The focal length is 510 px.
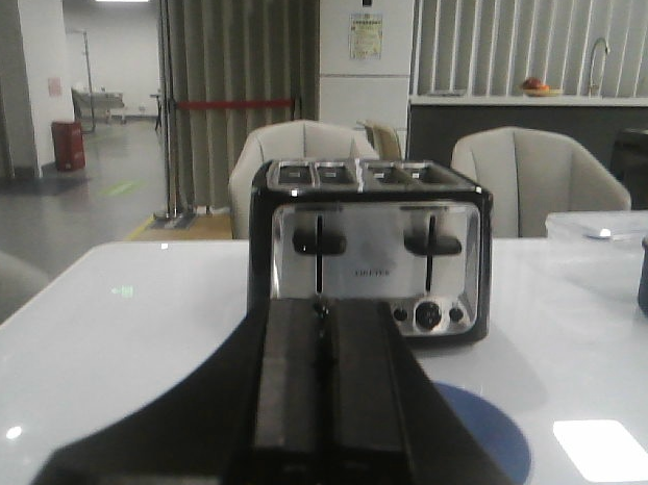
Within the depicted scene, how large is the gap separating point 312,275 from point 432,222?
0.447 feet

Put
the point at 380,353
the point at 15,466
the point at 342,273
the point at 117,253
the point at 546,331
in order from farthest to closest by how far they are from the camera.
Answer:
the point at 117,253, the point at 546,331, the point at 342,273, the point at 15,466, the point at 380,353

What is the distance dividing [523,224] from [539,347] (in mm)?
940

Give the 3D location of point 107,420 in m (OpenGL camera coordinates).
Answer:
(-0.186, -0.153, -0.450)

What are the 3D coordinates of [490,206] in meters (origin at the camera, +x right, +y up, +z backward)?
(0.171, 0.037, -0.528)

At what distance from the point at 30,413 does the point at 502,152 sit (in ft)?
4.23

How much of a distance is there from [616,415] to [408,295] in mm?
211

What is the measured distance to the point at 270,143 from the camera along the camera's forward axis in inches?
59.86

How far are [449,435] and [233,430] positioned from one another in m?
0.03

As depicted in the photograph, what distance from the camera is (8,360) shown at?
0.54 metres

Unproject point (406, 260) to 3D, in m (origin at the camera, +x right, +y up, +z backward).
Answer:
(0.087, -0.019, -0.535)

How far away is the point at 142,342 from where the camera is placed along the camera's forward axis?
0.58 meters

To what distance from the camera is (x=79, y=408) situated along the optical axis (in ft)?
1.53

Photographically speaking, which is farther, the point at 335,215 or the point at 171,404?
the point at 335,215

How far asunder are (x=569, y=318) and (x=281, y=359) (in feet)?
2.11

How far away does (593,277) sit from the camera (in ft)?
2.44

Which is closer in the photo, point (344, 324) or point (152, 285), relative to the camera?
point (344, 324)

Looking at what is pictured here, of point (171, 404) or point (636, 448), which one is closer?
point (171, 404)

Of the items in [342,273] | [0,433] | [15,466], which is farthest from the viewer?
[342,273]

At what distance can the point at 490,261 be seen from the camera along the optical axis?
543mm

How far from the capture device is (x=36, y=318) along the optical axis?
637 mm

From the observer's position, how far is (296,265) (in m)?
0.53

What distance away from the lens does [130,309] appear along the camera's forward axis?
0.66 metres
